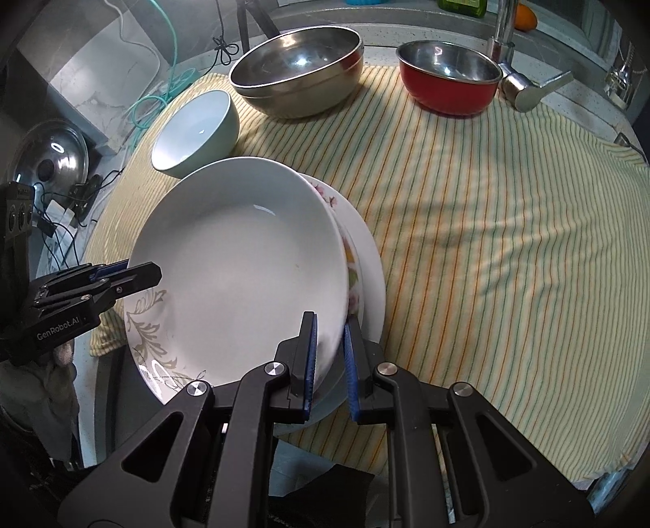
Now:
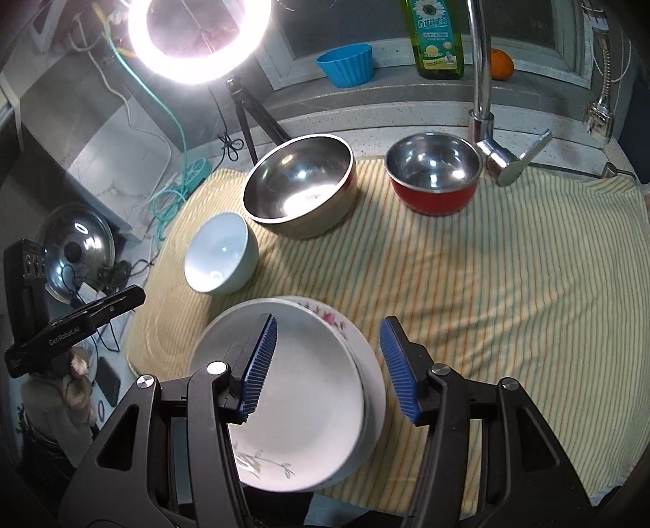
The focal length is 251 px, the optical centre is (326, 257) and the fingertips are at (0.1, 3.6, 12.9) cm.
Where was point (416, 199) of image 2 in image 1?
[427, 89]
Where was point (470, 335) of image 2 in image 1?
[486, 241]
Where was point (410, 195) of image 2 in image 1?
[420, 84]
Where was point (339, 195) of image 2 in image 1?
[341, 69]
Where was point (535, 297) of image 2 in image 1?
[553, 220]
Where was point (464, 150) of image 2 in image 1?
[481, 62]
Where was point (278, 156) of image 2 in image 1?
[279, 41]
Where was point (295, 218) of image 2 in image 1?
[285, 81]
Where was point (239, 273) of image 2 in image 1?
[212, 146]
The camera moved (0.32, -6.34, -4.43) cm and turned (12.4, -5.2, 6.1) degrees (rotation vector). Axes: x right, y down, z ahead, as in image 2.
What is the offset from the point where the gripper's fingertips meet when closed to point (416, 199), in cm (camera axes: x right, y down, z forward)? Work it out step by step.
Same point in image 1: (427, 89)
Lens distortion: too large to triangulate
Depth ≈ 23.9 cm
Right of the camera ≈ 9.1 cm
Down from the camera ≈ -5.9 cm
Offset = (right, down, depth) - fingertips = (9.1, -5.9, 23.9) - (0.1, 3.6, 12.9) = (9.0, -9.5, 11.0) cm
Would the fingertips close on that exact spot? no
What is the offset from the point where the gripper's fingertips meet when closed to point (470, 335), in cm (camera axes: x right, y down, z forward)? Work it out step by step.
Same point in image 1: (486, 241)
Lens distortion: too large to triangulate
Depth ≈ 19.7 cm
Right of the camera ≈ 13.3 cm
Down from the camera ≈ 7.2 cm
Offset = (right, down, depth) - fingertips = (13.3, 7.2, 19.7) - (0.1, 3.6, 12.9) = (13.2, 3.6, 6.8) cm
Would the fingertips close on that exact spot? no
